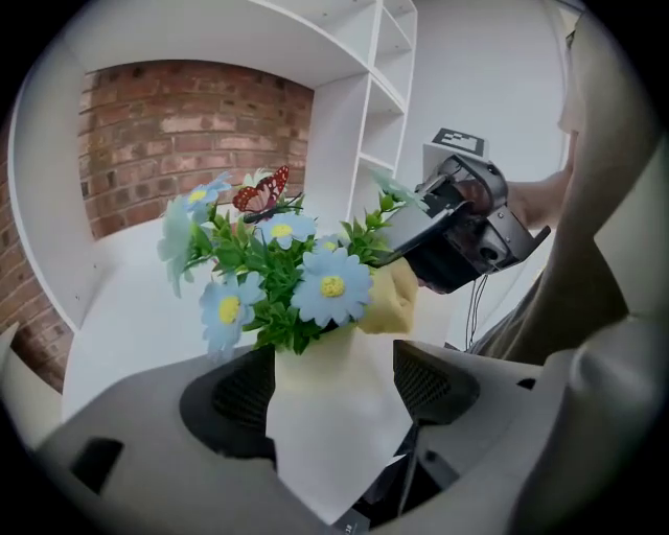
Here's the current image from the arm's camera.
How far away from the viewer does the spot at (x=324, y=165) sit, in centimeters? 47.8 cm.
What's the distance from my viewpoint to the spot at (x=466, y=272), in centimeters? 13.7 cm.
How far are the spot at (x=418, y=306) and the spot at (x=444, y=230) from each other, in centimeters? 18.0 cm.
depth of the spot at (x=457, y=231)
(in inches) 5.4 in.
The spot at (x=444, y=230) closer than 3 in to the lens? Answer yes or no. No.
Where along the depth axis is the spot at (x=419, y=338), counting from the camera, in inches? 8.1 in.
